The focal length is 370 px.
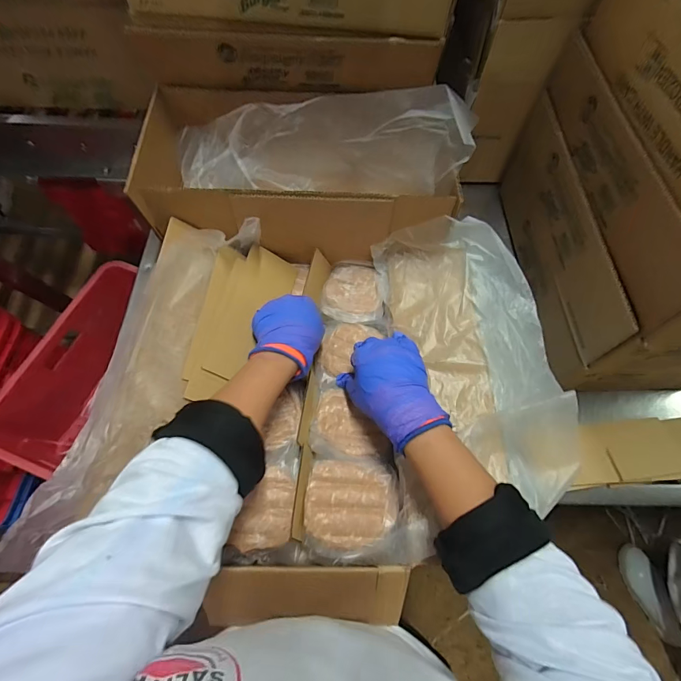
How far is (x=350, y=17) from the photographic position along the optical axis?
1.535 ft

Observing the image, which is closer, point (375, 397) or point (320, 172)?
point (375, 397)

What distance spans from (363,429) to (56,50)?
803mm

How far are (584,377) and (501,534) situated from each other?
12.11 inches

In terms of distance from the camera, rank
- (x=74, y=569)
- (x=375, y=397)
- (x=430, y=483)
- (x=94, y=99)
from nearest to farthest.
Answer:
(x=74, y=569) < (x=430, y=483) < (x=375, y=397) < (x=94, y=99)

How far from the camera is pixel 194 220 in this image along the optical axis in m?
0.49

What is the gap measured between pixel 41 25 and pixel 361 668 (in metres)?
0.92

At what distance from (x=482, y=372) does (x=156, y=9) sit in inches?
23.96

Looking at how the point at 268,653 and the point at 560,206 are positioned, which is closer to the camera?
the point at 268,653

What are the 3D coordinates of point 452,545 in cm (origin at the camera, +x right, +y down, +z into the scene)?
(9.0, 16.5, 30.0)

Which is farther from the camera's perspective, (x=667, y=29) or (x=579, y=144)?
(x=579, y=144)

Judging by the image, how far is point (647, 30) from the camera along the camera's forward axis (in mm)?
370

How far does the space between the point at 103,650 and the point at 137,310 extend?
0.985 feet

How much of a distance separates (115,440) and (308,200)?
1.113 feet

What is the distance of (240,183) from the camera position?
53.3cm

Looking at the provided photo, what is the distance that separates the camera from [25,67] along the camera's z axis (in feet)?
2.12

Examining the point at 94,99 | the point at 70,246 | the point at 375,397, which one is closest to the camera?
the point at 375,397

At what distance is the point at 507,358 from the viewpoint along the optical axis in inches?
17.61

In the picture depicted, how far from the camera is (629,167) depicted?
39.3 centimetres

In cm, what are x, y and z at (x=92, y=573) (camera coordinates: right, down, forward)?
(-13.5, 12.7, 20.2)

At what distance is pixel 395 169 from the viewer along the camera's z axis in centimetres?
47.0

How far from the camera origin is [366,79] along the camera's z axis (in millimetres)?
516

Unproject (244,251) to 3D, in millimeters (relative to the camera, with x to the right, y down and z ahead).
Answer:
(-137, -127, 532)
